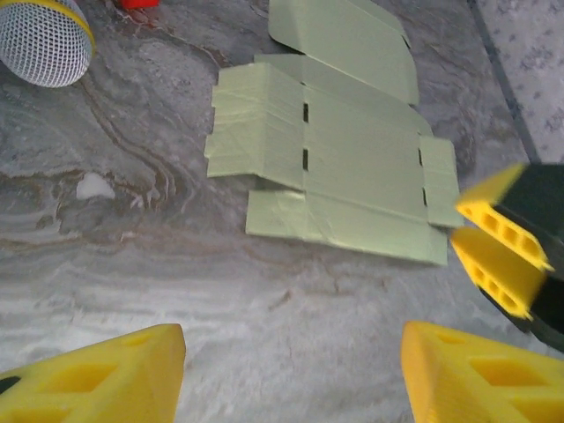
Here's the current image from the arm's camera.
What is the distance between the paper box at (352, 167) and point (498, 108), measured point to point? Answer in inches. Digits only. 14.3
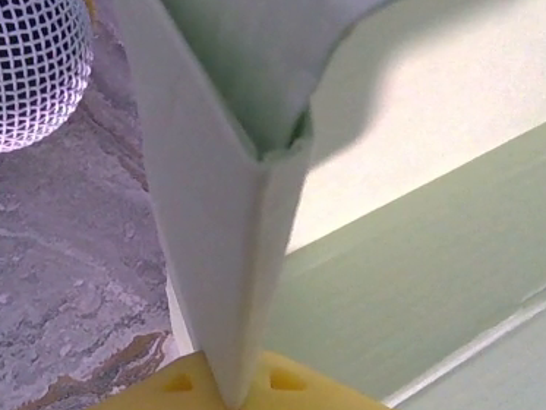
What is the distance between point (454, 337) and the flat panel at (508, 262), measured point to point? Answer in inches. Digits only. 1.0
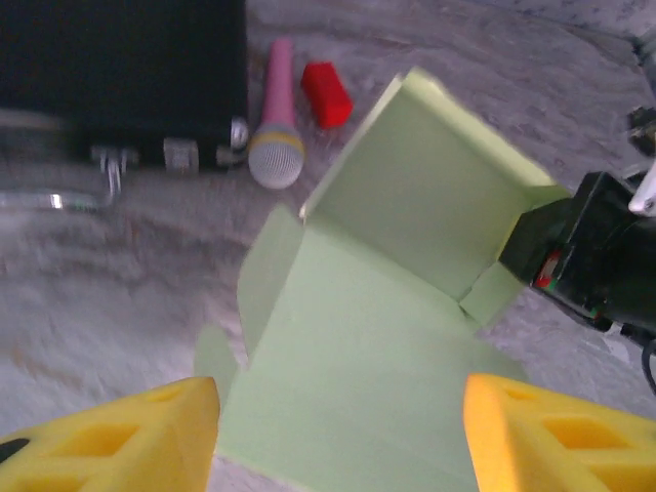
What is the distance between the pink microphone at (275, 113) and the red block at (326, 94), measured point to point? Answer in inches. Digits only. 2.5
